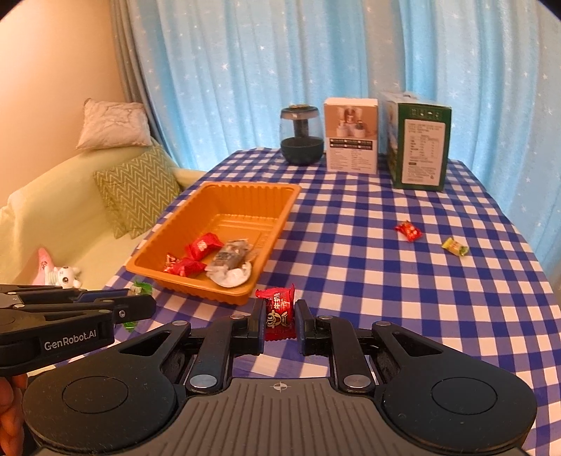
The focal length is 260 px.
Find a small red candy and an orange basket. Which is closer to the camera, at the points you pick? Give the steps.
Small red candy: at (209, 242), depth ≈ 44.4 cm
Orange basket: at (252, 211), depth ≈ 53.2 cm
Compare the depths: 44.4 < 53.2
Closer: small red candy
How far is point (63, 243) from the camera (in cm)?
100.3
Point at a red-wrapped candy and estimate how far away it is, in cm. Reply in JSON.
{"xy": [279, 300], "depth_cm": 14.4}
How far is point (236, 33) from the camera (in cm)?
82.8
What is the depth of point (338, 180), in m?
0.63
